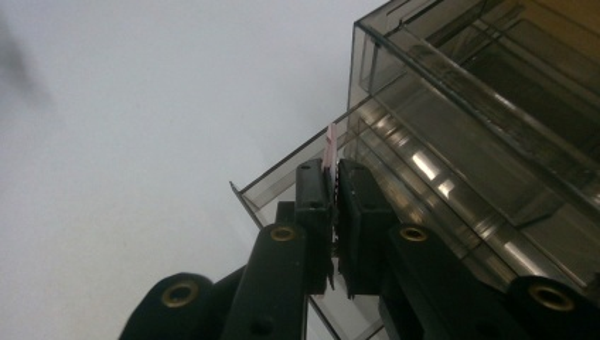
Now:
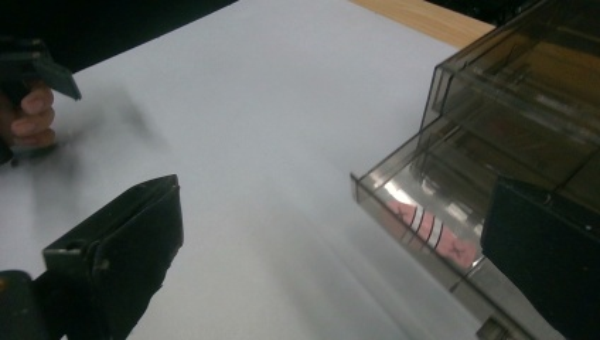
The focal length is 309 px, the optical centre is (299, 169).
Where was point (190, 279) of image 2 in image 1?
[64, 285]
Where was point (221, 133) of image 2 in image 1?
[121, 88]
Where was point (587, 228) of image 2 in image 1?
on the gripper
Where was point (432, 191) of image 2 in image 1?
hidden
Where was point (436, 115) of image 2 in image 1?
[364, 94]
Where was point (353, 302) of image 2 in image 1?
hidden
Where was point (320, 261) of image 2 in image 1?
[220, 267]
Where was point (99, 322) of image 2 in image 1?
on the gripper
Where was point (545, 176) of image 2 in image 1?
[492, 207]
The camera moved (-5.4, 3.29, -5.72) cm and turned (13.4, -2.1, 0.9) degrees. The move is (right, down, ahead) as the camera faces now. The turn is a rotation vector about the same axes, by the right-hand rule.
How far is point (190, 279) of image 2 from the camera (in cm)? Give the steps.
Same point in image 1: (64, 285)
Lens distortion: small
Without the rotation = (64, 285) rotated by (-13.4, 2.1, -0.9) degrees = (56, 376)
Disparity in x = 56 - 190 = -134 px
Pixels from centre = 56 - 299 = -243 px
Depth = (focal length * move right - pixels from centre * move ahead) / disparity = (309 * (-5.4) - (-243) * (-5.72)) / (-134) = (-1668.6 - 1389.96) / (-134) = -3058.56 / (-134) = 22.8 cm
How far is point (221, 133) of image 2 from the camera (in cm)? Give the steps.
Same point in image 1: (121, 88)
Lens distortion: small
Without the rotation = (121, 88) rotated by (-13.4, 2.1, -0.9) degrees = (140, 165)
Disparity in x = 140 - 221 = -81 px
Pixels from centre = 140 - 299 = -159 px
Depth = (focal length * move right - pixels from centre * move ahead) / disparity = (309 * (-5.4) - (-159) * (-5.72)) / (-81) = (-1668.6 - 909.48) / (-81) = -2578.08 / (-81) = 31.8 cm
